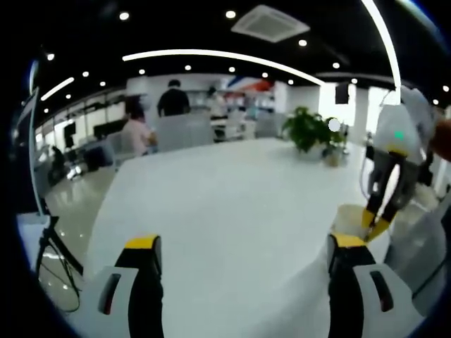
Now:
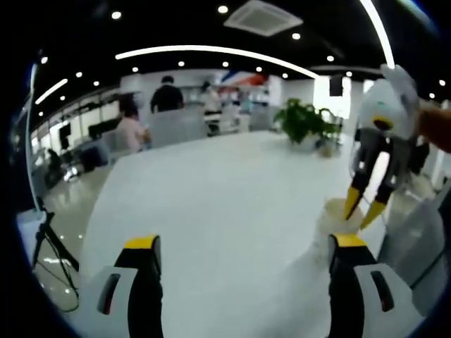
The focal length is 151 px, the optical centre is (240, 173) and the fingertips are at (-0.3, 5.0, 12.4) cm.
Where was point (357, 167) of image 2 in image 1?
[372, 189]
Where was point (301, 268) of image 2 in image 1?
[309, 277]
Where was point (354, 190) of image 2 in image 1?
[368, 212]
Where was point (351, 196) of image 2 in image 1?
[366, 218]
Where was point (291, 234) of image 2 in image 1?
[300, 244]
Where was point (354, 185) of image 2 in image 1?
[369, 207]
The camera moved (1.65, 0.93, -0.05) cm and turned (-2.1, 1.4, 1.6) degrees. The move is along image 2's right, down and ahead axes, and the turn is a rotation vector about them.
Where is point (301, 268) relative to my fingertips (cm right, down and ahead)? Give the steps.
In image 1: (309, 277)
Lens distortion: too large to triangulate
Estimated depth: about 21.4 cm
Right of the camera: about 11.1 cm
Down from the camera: about 17.1 cm
From the fingertips = (right, down, depth) - fingertips = (11.1, 17.1, 21.4) - (-0.3, 5.0, 12.4) = (11.4, 12.1, 9.0) cm
Between the fingers? no
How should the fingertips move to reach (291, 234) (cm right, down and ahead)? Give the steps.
In image 1: (300, 244)
Lens distortion: too large to triangulate
Estimated depth: about 29.3 cm
Right of the camera: about 11.0 cm
Down from the camera: about 13.1 cm
From the fingertips = (right, down, depth) - fingertips = (11.0, 13.1, 29.3) - (-0.3, 5.0, 12.4) = (11.3, 8.1, 16.9) cm
Between the fingers? no
